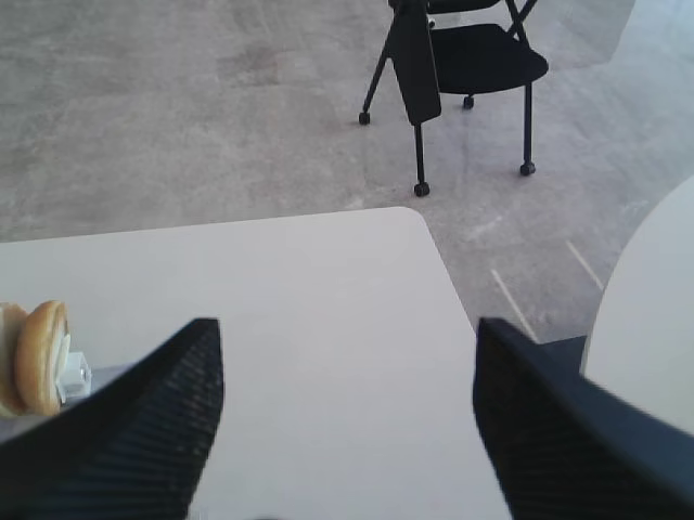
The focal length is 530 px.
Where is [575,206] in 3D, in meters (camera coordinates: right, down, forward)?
(0.877, -0.143, 2.074)

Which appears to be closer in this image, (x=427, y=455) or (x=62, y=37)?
(x=427, y=455)

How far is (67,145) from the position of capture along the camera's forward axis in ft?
7.177

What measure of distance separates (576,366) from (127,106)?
2.135 metres

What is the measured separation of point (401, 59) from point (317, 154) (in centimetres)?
59.7

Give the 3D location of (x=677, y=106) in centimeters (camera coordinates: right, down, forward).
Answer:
(167.7, -70.0, 273.8)

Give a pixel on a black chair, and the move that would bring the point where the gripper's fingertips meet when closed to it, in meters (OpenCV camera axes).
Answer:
(455, 53), offset (0.389, -0.721, 1.830)

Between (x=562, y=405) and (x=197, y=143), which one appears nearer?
(x=562, y=405)

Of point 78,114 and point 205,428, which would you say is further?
point 78,114

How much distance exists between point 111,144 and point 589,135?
2.112m

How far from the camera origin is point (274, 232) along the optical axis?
25.83 inches

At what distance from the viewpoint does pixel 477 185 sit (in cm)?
212.8

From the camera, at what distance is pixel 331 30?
10.435ft

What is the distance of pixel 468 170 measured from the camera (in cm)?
219.8

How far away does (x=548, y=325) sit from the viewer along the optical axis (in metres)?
1.626

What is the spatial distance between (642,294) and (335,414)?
0.439 metres

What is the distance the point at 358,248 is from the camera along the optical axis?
25.45 inches

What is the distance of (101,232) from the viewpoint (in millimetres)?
1836
